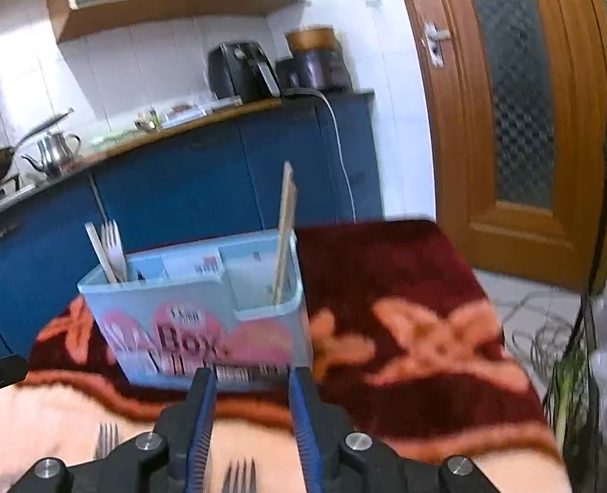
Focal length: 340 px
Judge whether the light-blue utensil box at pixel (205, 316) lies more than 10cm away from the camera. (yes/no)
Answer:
Yes.
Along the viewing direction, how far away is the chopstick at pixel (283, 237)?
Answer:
26.7cm from the camera.
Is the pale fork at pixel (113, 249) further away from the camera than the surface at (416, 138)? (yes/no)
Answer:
No.
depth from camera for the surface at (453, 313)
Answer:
Depth: 30.8cm.
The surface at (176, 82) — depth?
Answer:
Its depth is about 129.0cm.
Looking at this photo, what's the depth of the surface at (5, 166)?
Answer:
Somewhere near 66.5cm.
